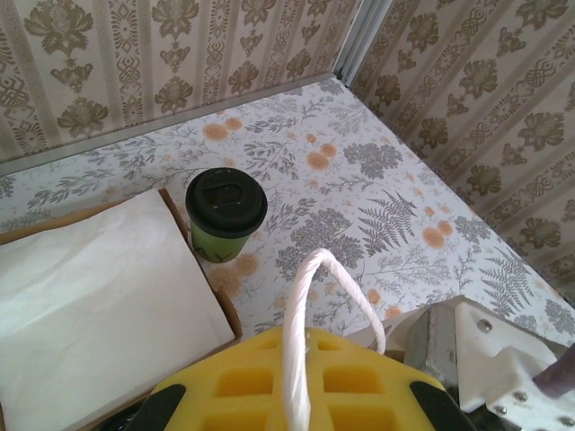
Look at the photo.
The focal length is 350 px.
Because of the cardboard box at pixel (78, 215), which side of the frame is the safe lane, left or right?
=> Right.
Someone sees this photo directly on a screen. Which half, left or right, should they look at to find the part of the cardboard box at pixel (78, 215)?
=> Left.
